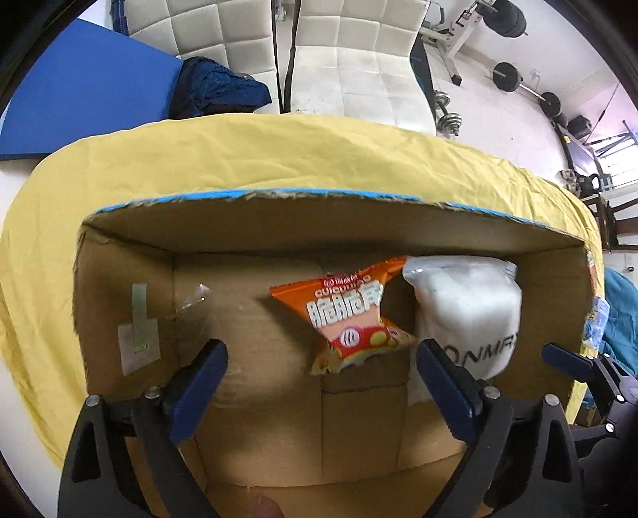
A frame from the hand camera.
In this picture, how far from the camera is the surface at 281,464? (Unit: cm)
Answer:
17.8
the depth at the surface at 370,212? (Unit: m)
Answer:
0.096
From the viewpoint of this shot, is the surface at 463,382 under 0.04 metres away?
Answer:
no
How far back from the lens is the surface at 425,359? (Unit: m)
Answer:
0.099
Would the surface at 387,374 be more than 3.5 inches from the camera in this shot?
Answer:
yes
